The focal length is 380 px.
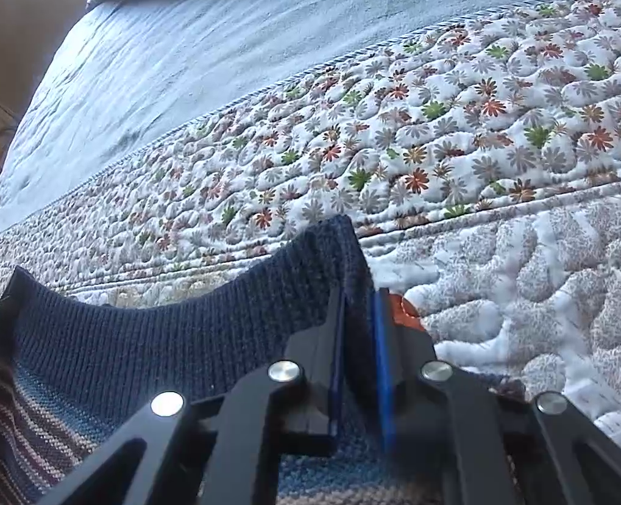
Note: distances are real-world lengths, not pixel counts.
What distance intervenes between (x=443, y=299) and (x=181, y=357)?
0.144m

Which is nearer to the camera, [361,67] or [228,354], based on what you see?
[228,354]

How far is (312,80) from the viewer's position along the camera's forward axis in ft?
0.886

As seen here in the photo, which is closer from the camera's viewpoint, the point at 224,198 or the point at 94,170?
the point at 224,198

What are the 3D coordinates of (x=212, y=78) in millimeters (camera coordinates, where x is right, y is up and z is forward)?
(-110, 182, 364)

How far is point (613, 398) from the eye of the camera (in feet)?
0.348

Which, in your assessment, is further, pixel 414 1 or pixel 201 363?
pixel 414 1

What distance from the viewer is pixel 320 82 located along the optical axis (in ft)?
0.868

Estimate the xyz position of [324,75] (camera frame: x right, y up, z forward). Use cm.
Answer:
(0.8, 13.5, 26.5)

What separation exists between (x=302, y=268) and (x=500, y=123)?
0.417 feet

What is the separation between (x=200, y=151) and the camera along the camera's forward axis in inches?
12.33

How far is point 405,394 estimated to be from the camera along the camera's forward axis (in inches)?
3.05

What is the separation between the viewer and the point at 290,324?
0.163 meters

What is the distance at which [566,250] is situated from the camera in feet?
0.447

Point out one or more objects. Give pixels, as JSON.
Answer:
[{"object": "garment", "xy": [144, 357]}]

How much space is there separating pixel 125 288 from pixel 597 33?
0.404 m

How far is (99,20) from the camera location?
0.809 metres

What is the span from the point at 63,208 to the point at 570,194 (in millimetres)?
586
